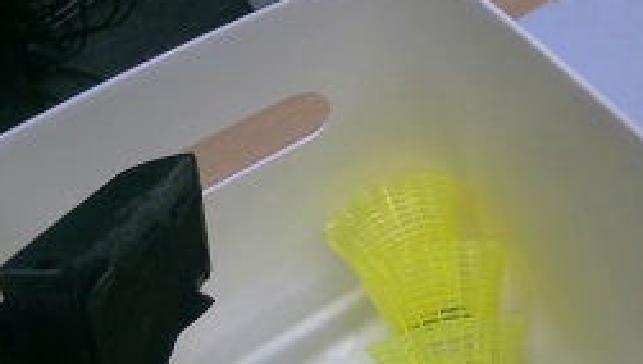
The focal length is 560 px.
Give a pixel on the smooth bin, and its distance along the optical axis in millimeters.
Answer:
[569, 157], 162 millimeters

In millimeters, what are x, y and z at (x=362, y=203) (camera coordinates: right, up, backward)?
(18, -10, -242)

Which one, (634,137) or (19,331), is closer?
(19,331)

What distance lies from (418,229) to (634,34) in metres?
0.22

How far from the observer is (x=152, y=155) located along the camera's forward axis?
20.4cm

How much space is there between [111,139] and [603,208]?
0.520 ft

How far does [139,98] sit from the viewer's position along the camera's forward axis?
188mm

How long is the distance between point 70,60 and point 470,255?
159.0cm

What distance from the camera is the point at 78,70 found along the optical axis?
1563 mm

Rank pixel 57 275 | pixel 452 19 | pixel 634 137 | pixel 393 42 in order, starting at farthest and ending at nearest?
pixel 393 42 > pixel 452 19 > pixel 634 137 > pixel 57 275

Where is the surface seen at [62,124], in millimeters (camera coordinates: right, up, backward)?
(-78, 17, -182)

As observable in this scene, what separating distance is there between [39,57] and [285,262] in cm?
140.6

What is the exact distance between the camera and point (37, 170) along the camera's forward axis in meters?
0.19

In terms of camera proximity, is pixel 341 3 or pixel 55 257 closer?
pixel 55 257

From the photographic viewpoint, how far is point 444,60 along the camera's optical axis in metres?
0.20

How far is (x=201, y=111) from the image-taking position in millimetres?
200

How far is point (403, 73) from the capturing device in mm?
212

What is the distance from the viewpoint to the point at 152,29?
1604 mm
